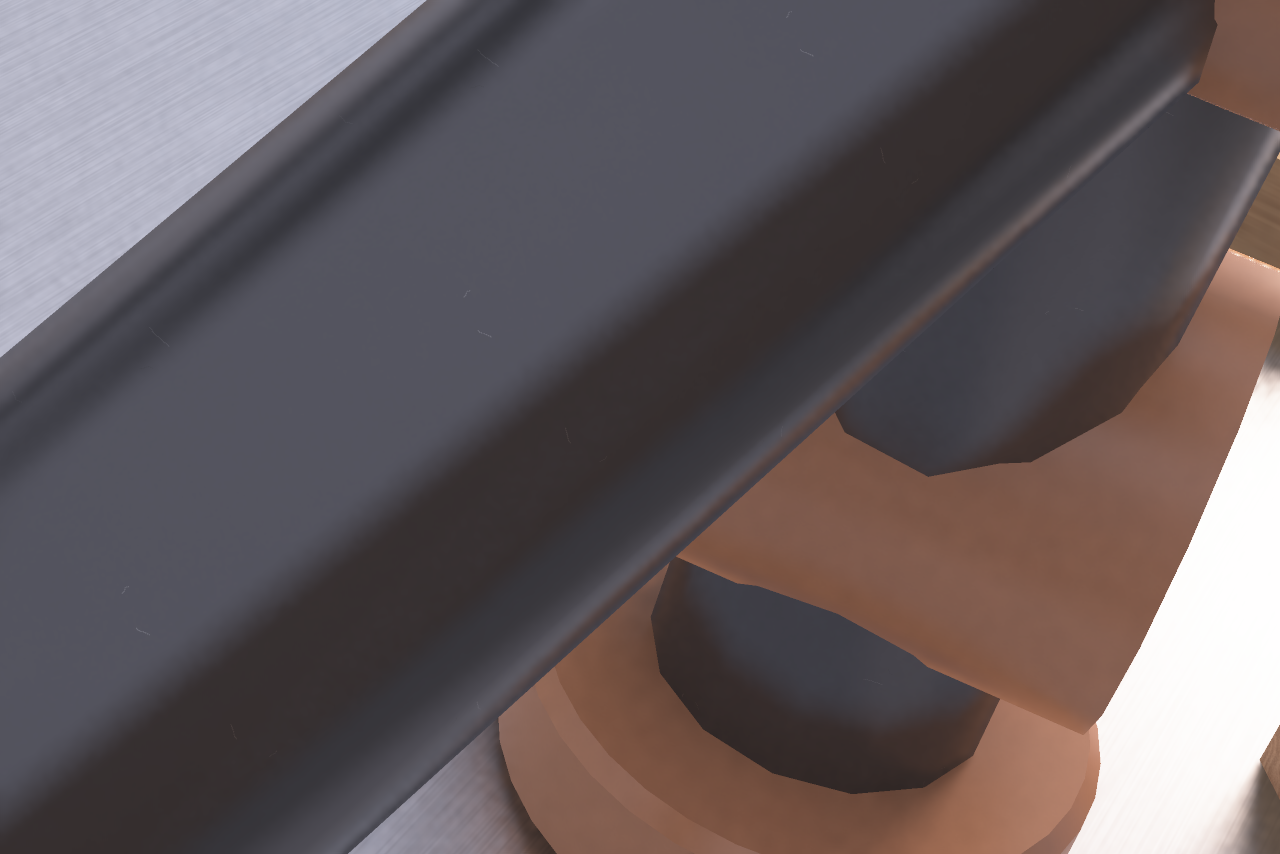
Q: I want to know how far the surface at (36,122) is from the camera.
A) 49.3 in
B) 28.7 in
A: B
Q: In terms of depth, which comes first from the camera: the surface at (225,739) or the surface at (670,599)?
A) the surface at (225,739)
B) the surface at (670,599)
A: A
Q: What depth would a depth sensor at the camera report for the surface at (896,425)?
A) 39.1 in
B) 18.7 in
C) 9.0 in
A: B
